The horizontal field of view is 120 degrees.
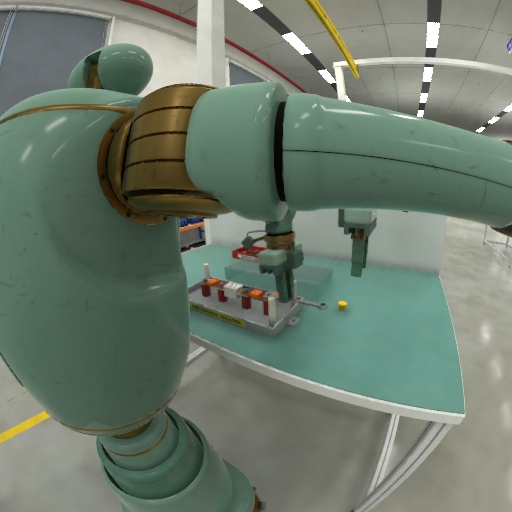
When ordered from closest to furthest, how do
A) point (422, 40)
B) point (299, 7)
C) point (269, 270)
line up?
1. point (269, 270)
2. point (299, 7)
3. point (422, 40)

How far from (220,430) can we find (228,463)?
41.6 centimetres

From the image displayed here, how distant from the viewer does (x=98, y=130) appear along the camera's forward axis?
16.4 centimetres

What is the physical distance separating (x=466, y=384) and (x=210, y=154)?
71.94 inches

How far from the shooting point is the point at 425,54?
3691 mm

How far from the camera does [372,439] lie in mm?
854

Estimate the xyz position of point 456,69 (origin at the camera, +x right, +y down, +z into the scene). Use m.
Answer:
(5.823, -5.417, 3.806)

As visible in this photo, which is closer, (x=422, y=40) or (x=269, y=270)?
(x=269, y=270)

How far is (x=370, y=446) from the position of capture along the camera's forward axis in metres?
0.818

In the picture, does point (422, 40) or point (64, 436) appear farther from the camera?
point (422, 40)

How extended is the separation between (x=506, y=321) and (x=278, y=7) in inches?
238.64

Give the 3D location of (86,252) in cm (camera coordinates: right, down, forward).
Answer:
(-14.7, -0.3, 17.6)

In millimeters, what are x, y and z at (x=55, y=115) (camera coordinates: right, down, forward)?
(-176, -123, 136)

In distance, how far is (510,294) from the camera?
178.6cm

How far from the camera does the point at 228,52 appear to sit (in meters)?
4.348

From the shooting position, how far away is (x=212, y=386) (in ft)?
4.345

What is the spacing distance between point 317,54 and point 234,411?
25.084 ft

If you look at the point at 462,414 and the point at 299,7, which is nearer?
the point at 462,414

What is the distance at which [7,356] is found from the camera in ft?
0.490

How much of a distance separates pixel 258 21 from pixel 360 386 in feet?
20.018

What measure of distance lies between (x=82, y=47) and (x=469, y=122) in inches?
599.33

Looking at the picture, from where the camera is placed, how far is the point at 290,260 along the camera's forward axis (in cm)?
51.4

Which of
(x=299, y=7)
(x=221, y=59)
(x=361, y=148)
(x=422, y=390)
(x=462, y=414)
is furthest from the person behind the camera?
(x=299, y=7)
